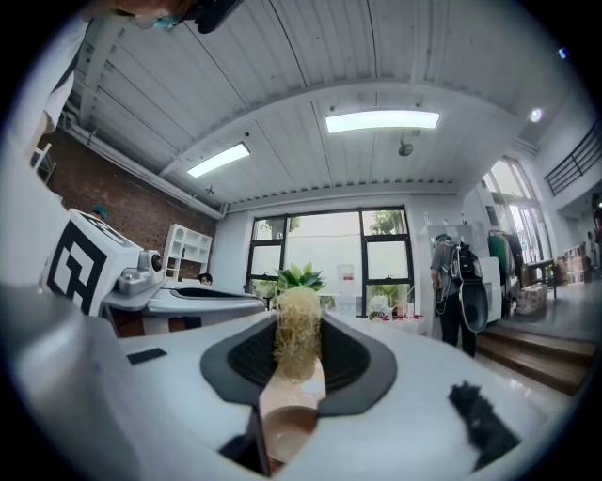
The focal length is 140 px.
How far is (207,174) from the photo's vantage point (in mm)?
2379

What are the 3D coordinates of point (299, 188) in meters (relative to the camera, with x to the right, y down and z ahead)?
(-0.094, -1.156, 2.913)

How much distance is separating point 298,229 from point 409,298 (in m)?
2.67

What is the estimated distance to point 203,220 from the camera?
324.3 centimetres

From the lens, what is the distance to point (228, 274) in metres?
3.12

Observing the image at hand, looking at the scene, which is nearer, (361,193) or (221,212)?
(361,193)

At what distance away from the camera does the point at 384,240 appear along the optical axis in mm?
2601

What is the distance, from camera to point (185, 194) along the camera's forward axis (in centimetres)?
247.3

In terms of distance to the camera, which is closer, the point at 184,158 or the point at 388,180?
the point at 184,158

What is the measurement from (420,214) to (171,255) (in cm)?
495.9

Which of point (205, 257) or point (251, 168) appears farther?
point (205, 257)

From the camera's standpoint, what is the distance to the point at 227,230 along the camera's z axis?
3.49m

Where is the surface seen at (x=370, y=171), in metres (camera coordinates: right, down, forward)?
(1.193, -1.283, 2.270)

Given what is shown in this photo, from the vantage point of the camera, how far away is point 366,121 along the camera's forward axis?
3.585 ft

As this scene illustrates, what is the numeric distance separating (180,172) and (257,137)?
1931 mm

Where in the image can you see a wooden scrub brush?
[297, 332]

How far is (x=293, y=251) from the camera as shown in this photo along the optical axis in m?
3.11

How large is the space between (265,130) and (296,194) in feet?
5.00
